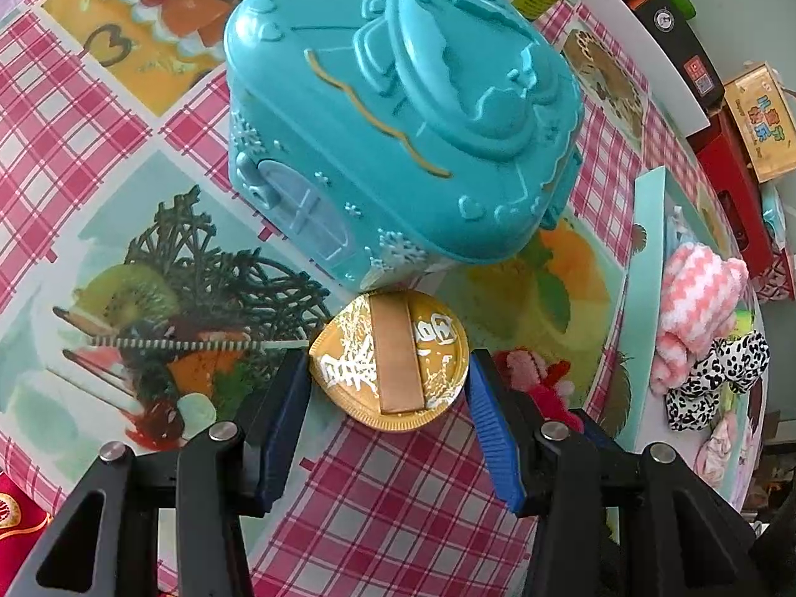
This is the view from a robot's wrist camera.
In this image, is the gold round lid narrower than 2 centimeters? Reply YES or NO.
NO
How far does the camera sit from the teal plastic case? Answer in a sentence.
In camera coordinates, the teal plastic case has a depth of 6.3 centimeters.
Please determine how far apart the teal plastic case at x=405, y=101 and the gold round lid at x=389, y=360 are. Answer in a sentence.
From the teal plastic case to the gold round lid it is 7.9 centimeters.
